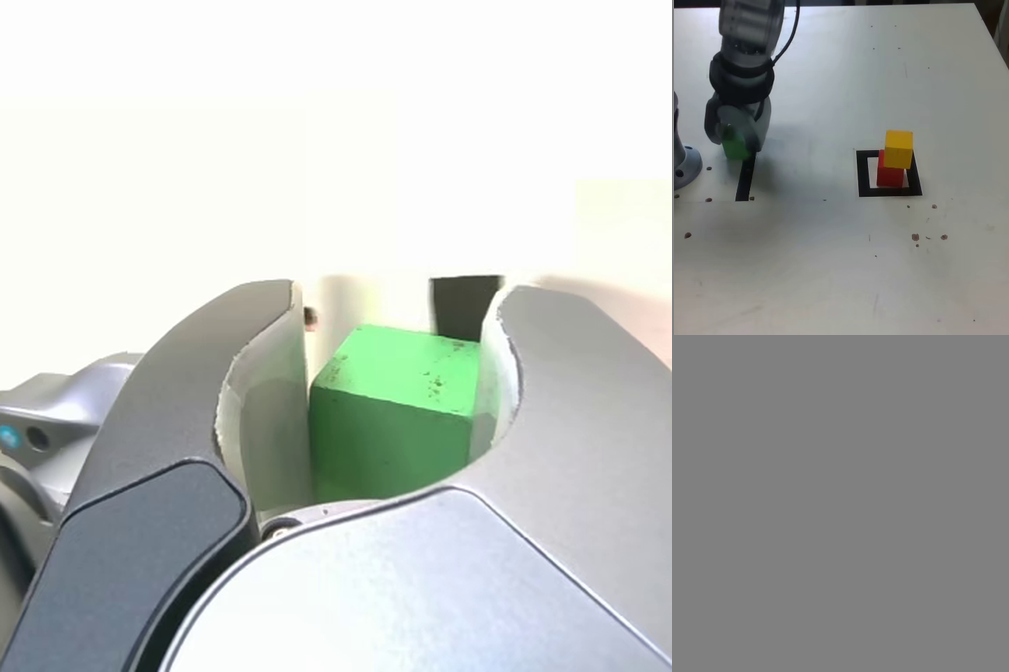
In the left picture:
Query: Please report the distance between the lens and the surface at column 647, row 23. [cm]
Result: It's 12 centimeters away.
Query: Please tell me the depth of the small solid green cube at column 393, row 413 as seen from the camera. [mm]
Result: 125 millimeters or so.
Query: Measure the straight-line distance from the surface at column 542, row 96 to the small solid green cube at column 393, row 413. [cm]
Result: approx 8 centimeters
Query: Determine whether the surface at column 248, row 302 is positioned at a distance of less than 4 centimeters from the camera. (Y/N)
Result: N
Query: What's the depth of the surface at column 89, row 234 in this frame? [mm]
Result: Depth: 190 millimeters.
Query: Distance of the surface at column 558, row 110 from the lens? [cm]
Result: 13 centimeters, roughly.
